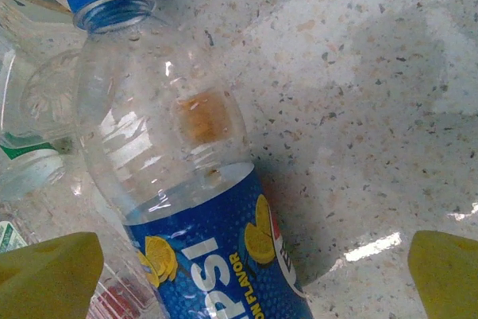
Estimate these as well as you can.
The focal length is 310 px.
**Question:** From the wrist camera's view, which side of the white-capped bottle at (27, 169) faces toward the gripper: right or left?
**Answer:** right

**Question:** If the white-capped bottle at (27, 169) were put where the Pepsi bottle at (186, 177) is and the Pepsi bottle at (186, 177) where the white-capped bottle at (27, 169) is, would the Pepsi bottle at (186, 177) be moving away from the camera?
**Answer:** yes

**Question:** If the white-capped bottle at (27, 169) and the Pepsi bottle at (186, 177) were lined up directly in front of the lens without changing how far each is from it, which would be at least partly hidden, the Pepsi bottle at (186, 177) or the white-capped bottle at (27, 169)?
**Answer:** the white-capped bottle

